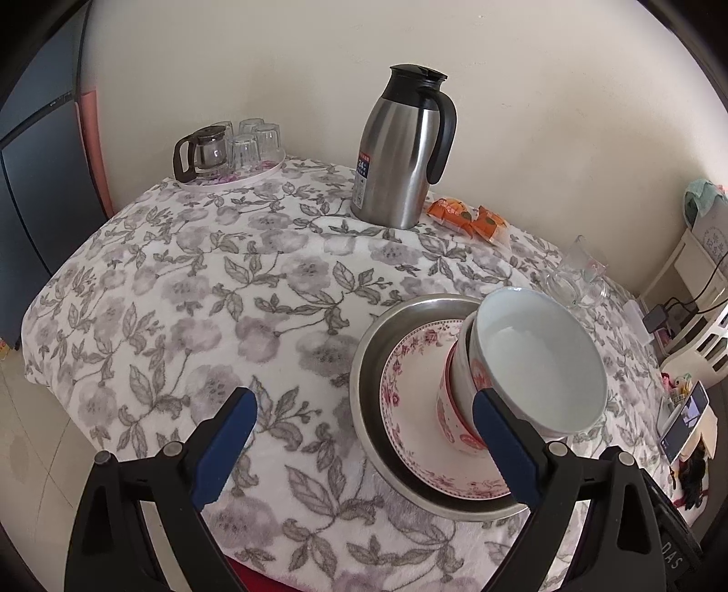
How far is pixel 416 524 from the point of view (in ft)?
0.646

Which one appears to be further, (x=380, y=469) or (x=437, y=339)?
(x=437, y=339)

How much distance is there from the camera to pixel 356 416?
203 mm

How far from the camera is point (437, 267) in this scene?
409 millimetres

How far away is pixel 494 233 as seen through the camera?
0.455 metres

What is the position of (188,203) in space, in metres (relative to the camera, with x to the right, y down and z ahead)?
(-0.343, -0.216, 0.441)

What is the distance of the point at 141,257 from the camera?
0.340m

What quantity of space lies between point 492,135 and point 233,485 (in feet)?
2.336

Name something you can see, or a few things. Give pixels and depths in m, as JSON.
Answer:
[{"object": "pink-flowered china plate", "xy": [409, 364], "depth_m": 0.263}, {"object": "shallow round stainless-steel basin", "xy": [368, 359], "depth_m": 0.242}, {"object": "red-patterned white bowl", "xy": [450, 410], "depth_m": 0.181}, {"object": "grey-and-white floral cloth", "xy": [191, 291], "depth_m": 0.318}, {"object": "white ceramic bowl", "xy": [541, 359], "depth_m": 0.172}]

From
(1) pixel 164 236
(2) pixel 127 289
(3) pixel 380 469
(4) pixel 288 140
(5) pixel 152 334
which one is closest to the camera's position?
(3) pixel 380 469

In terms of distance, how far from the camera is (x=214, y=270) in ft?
1.132

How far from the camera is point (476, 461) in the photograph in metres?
0.210

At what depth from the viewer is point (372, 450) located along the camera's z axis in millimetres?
186

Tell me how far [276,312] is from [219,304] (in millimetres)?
76

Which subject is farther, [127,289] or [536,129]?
[536,129]

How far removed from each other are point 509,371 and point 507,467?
102 mm

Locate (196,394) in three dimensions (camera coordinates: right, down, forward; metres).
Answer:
(-0.171, 0.083, 0.242)

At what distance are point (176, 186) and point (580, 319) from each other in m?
0.880
